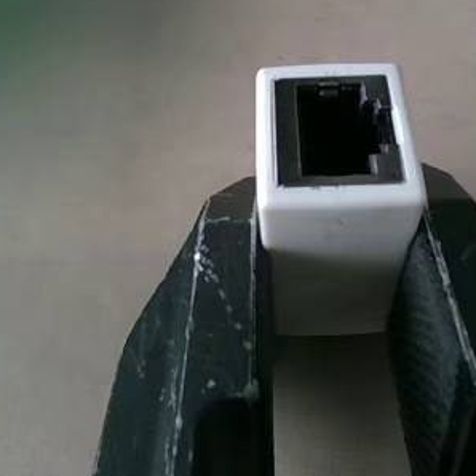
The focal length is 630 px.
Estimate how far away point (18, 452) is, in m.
0.084
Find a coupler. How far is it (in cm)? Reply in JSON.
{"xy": [331, 190], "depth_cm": 7.0}
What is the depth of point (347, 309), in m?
0.082
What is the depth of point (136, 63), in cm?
12.3
